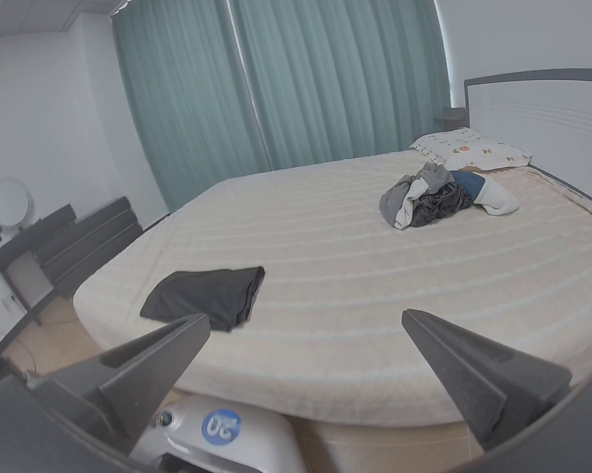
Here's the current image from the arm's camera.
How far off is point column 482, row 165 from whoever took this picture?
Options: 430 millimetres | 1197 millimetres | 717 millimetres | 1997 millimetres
717 millimetres
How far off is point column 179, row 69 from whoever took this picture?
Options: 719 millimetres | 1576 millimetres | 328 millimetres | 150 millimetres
1576 millimetres
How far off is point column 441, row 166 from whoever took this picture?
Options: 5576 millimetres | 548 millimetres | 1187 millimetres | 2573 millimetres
548 millimetres
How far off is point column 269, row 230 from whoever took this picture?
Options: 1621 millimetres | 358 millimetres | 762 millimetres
762 millimetres
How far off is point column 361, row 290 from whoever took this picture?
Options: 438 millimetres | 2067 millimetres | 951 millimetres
438 millimetres
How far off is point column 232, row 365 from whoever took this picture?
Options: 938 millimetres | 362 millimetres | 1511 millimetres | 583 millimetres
362 millimetres
